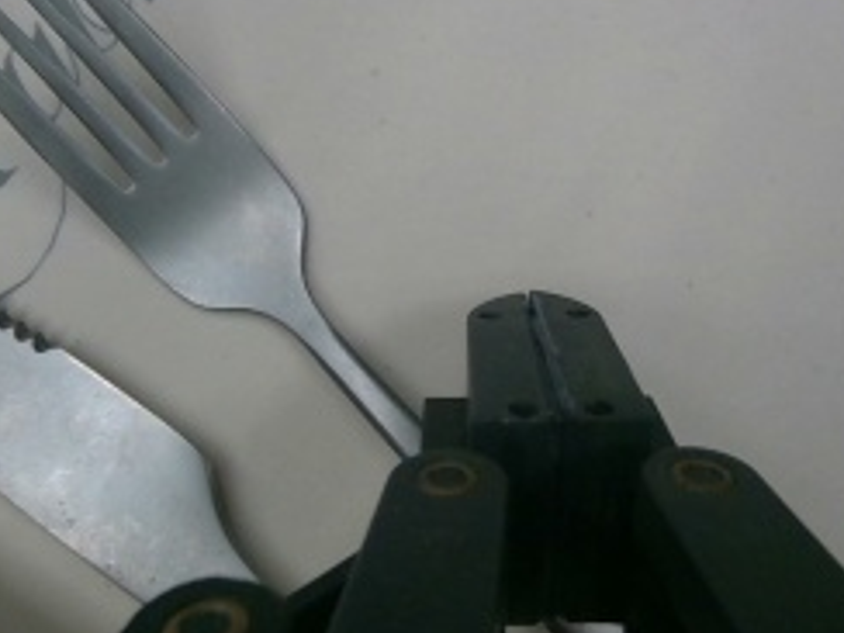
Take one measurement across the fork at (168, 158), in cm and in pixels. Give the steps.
Real span ≈ 2.4 cm
Edges: (106, 216), (222, 108)
Span in the image = √((222 − 106)² + (216 − 108)²) = 158 px
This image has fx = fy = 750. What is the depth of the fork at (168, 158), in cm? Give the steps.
Depth = focal length × real span ÷ span in the image = 750 × 2.4 ÷ 158 = 11.4 cm
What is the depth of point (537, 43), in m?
0.119
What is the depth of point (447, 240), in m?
0.115
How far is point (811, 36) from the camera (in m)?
0.123
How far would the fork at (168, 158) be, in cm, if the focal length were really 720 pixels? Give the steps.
Depth = focal length × real span ÷ span in the image = 720 × 2.4 ÷ 158 = 10.9 cm
